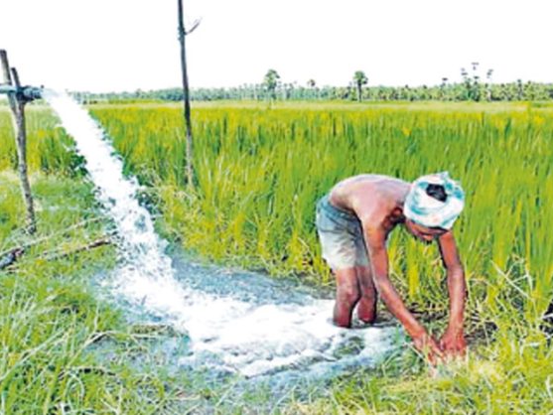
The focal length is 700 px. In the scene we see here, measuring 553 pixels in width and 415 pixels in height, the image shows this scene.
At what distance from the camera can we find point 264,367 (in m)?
2.68

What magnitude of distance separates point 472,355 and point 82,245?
233cm

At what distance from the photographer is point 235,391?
8.13 feet

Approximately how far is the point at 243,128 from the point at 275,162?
4.46 feet

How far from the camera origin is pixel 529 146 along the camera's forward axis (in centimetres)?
428

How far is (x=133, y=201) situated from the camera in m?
4.66

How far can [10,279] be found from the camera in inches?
128

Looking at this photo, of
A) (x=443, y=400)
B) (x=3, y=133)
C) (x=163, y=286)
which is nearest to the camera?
(x=443, y=400)

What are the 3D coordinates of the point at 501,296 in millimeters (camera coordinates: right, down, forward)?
(896, 353, 2804)

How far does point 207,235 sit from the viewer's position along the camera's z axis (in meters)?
4.17

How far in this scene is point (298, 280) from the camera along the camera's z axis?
3.68m

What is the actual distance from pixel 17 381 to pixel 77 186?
3919mm

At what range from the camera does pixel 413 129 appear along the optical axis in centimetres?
511

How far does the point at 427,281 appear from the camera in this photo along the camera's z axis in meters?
3.19

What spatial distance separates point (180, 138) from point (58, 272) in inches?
75.3

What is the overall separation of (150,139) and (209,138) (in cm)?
82

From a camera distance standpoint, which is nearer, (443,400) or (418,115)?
(443,400)

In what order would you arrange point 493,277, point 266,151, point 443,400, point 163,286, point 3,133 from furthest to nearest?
point 3,133 → point 266,151 → point 163,286 → point 493,277 → point 443,400

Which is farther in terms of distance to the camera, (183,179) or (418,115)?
(418,115)

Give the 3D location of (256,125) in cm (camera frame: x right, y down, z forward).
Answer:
(-16, -66, 567)

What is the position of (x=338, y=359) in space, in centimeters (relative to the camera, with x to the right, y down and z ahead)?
(24, 59, 274)

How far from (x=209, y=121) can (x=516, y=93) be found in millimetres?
20267

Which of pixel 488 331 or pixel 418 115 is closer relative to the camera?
pixel 488 331
